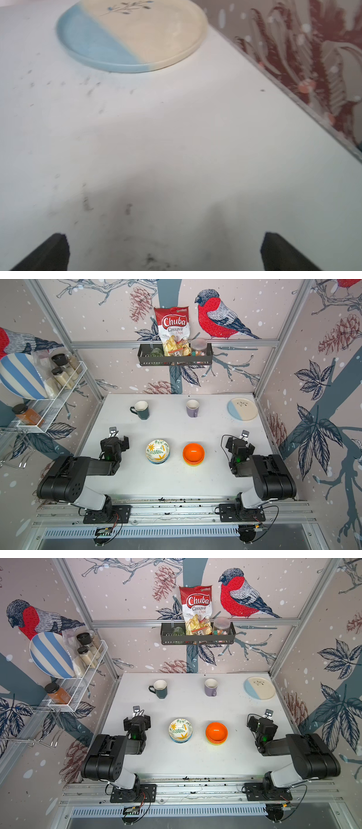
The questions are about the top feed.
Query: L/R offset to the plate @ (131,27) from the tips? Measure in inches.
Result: left by 2.0 inches
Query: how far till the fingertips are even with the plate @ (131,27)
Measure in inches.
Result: about 10.4 inches
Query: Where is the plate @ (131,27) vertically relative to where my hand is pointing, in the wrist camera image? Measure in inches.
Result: up by 3.4 inches
